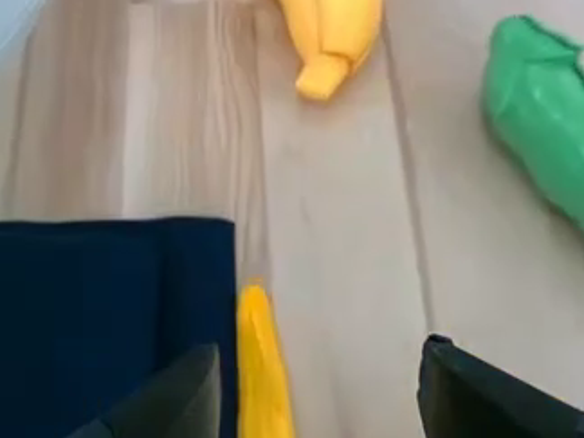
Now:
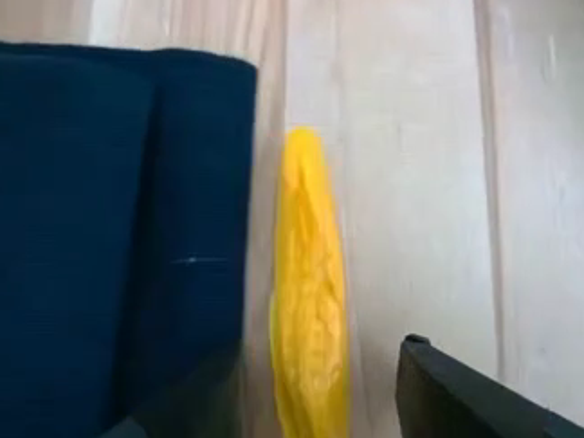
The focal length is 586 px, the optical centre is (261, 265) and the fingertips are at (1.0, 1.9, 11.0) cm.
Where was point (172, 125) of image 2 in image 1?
[176, 273]
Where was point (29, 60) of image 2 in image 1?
[65, 237]
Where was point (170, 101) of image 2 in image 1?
[173, 255]
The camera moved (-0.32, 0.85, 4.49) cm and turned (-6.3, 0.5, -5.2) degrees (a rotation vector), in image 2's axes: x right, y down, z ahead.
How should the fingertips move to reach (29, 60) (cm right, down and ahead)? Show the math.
Match in image 1: (65, 237)
Lens distortion: small
With the camera's turn undone = (65, 237) rotated by (6.3, -0.5, 5.2) degrees = (63, 153)
Shift in y = 153 - 60 = 93 px
Pixels from centre = 153 - 265 = -112 px
Depth = (focal length × move down - pixels from centre × move ahead) / shift = (586 × 0.85 - (-112) × 4.49) / 93 = (498.1 - (-502.88)) / 93 = 1000.98 / 93 = 10.8 cm
Right of the camera = (x - centre x) × depth / focal length = (29 - 261) × 10.8 / 586 = -4.3 cm
Down from the camera = (y - centre y) × depth / focal length = (60 - 265) × 10.8 / 586 = -3.8 cm
From the fingertips = (right, down, depth) - fingertips = (-4.3, -3.8, 10.8) - (1.0, 1.9, 11.0) = (-5.3, -5.7, -0.2) cm
If I closed now, would that point be between the fingertips? no
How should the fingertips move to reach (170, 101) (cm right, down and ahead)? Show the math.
Match in image 1: (173, 255)
Lens distortion: small
With the camera's turn undone = (173, 255) rotated by (6.3, -0.5, 5.2) degrees = (171, 182)
Shift in y = 182 - 101 = 81 px
Pixels from centre = 182 - 265 = -83 px
Depth = (focal length × move down - pixels from centre × move ahead) / shift = (586 × 0.85 - (-83) × 4.49) / 81 = (498.1 - (-372.67)) / 81 = 870.77 / 81 = 10.8 cm
Right of the camera = (x - centre x) × depth / focal length = (170 - 261) × 10.8 / 586 = -1.7 cm
Down from the camera = (y - centre y) × depth / focal length = (101 - 265) × 10.8 / 586 = -3.0 cm
From the fingertips = (right, down, depth) - fingertips = (-1.7, -3.0, 10.8) - (1.0, 1.9, 11.0) = (-2.7, -4.9, -0.2) cm
If I closed now, would that point be between the fingertips? no
